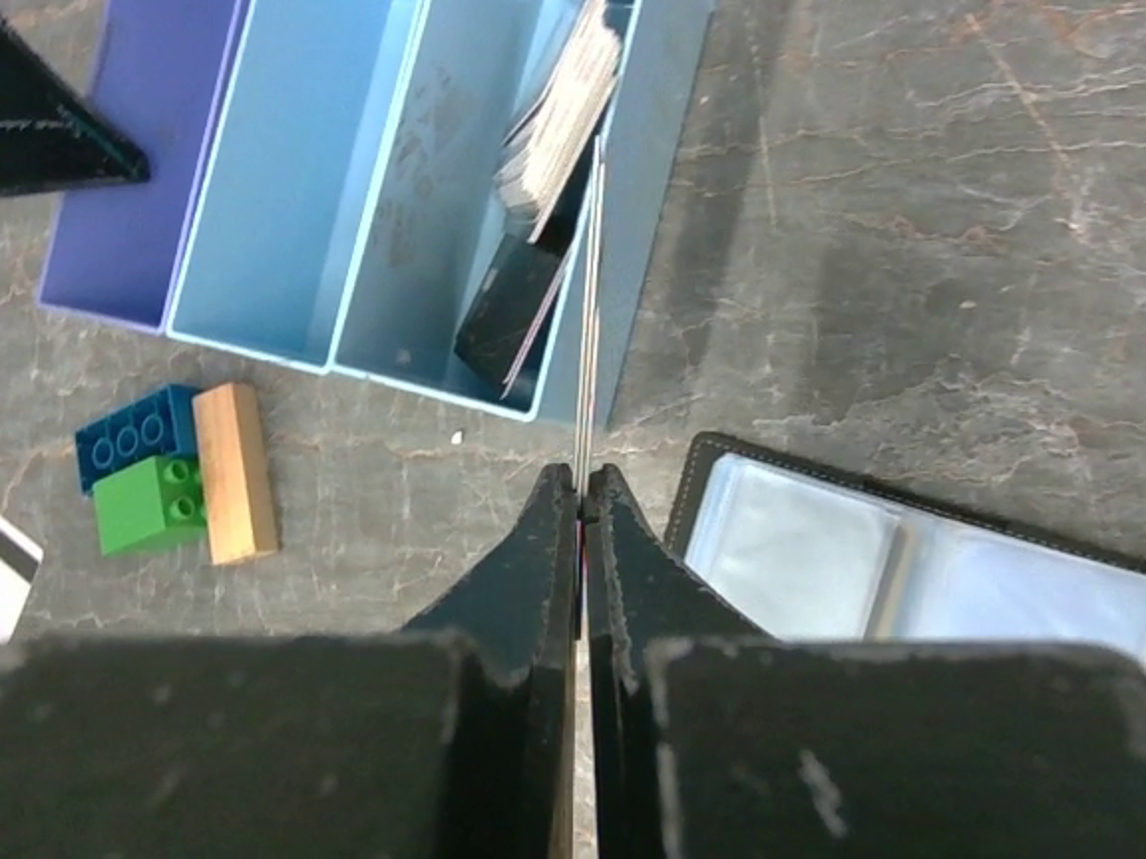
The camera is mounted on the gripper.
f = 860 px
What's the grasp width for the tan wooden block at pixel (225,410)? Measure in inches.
1.1
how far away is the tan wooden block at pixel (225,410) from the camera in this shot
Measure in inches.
14.5
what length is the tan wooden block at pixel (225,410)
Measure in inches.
3.0
